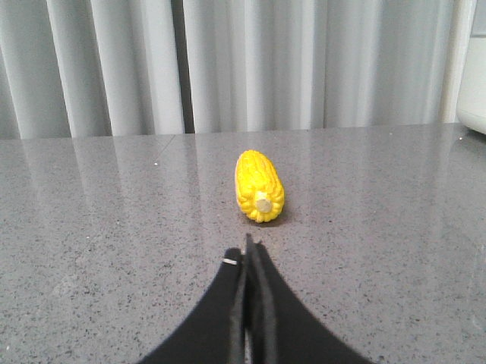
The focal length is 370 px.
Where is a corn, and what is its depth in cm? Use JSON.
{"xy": [260, 193], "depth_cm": 36.5}
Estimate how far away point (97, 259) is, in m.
0.331
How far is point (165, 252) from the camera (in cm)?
33.7
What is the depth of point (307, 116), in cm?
75.3
